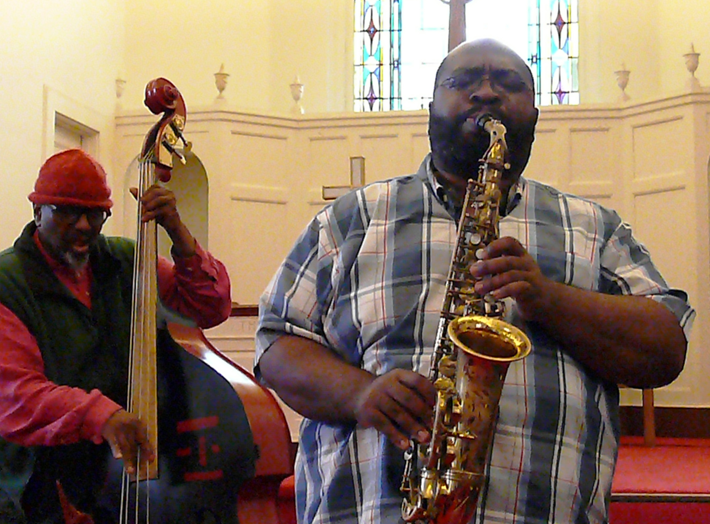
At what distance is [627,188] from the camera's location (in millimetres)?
7544

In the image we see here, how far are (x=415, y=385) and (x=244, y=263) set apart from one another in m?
6.47

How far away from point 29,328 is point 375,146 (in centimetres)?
569

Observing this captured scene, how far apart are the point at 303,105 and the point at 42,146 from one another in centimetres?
264

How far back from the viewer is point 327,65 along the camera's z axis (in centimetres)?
882

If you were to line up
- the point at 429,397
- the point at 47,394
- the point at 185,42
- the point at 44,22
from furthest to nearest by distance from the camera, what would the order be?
the point at 185,42, the point at 44,22, the point at 47,394, the point at 429,397

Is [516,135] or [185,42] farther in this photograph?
[185,42]

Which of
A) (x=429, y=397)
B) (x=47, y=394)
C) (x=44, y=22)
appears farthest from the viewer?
(x=44, y=22)

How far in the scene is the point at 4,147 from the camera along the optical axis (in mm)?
6291

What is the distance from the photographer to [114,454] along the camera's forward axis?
85.8 inches

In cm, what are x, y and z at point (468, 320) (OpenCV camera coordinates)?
(16, 8, 139)

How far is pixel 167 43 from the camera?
854 cm

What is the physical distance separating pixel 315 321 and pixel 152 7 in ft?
24.9

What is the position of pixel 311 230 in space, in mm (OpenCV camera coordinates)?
(-69, -49, 1556)

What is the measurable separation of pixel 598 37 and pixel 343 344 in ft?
24.7

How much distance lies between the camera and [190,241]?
252 centimetres

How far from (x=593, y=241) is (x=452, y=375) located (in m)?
0.33

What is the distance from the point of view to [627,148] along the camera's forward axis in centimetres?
758

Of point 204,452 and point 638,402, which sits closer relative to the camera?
point 204,452

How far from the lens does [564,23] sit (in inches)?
344

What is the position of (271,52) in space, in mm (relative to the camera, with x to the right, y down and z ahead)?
(-740, -1849, 8751)

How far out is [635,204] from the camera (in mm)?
7508

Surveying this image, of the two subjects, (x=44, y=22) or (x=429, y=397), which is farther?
(x=44, y=22)
